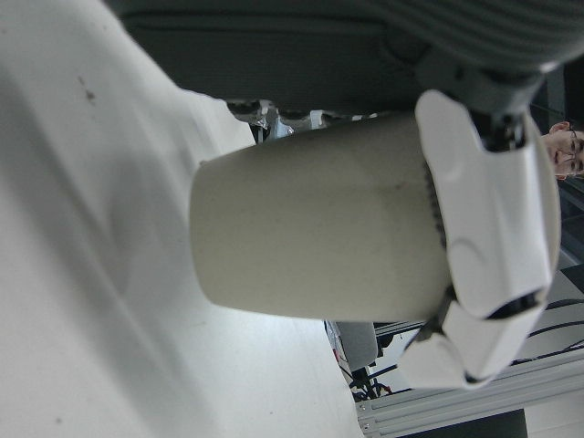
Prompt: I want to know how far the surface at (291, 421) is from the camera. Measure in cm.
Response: 29.5 centimeters

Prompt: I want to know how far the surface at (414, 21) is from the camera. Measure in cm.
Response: 6.2 centimeters

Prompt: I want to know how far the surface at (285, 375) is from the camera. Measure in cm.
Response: 31.4 centimeters

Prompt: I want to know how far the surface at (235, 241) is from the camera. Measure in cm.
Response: 11.7 centimeters

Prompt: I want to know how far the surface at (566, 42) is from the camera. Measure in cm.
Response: 5.9 centimeters

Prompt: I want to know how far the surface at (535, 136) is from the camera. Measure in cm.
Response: 8.3 centimeters

